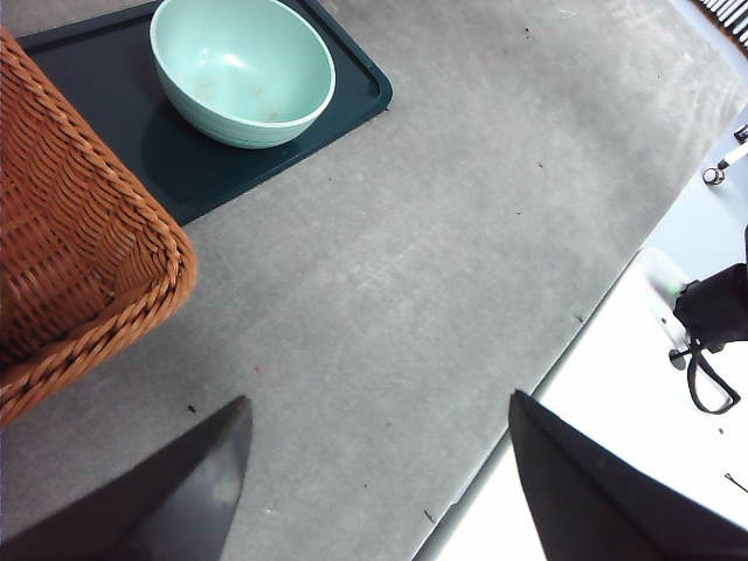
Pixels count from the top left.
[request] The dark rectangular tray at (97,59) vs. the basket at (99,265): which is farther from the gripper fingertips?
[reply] The dark rectangular tray.
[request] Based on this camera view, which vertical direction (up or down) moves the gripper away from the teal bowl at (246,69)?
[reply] Down.
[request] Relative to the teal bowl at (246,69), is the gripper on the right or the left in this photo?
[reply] Right.
